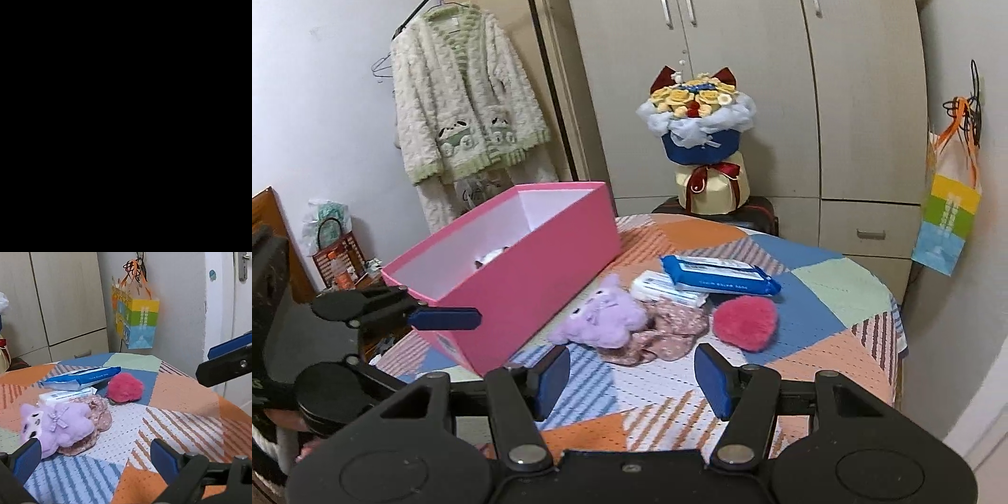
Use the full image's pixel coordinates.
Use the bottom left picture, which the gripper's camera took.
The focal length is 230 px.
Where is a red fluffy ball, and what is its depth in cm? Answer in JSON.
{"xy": [125, 387], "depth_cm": 35.2}
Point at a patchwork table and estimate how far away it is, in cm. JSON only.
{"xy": [183, 420], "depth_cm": 31.3}
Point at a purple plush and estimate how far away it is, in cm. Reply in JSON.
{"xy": [58, 423], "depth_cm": 26.4}
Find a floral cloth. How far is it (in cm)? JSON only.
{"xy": [98, 414], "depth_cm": 30.3}
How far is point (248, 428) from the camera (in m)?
0.276
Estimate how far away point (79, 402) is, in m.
0.319
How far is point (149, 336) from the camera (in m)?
0.819
